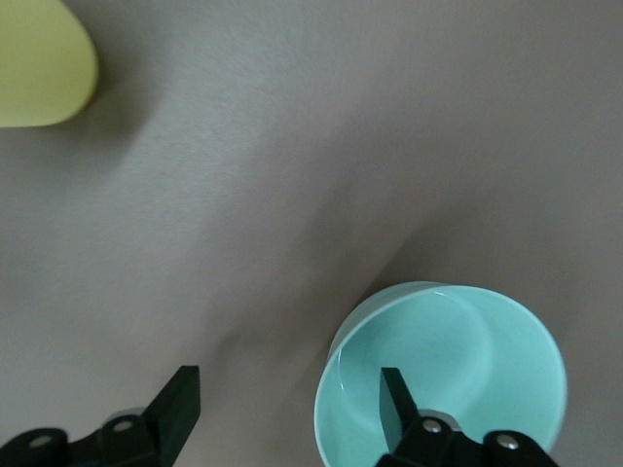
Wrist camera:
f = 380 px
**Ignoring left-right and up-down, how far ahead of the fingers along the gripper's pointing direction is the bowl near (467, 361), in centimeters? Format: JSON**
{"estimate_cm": 4.2}

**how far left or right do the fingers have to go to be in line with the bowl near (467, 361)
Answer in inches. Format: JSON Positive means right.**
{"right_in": 3.7}

